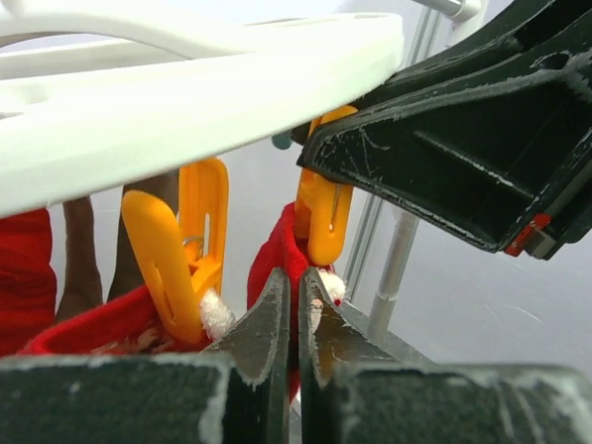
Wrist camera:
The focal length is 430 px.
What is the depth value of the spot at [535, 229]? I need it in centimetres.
14.8

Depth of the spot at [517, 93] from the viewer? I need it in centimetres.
13.2

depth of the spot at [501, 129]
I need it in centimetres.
13.8

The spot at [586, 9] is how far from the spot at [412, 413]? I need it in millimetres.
170

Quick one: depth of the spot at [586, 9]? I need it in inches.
5.7

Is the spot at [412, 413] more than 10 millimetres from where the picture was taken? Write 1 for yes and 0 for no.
1

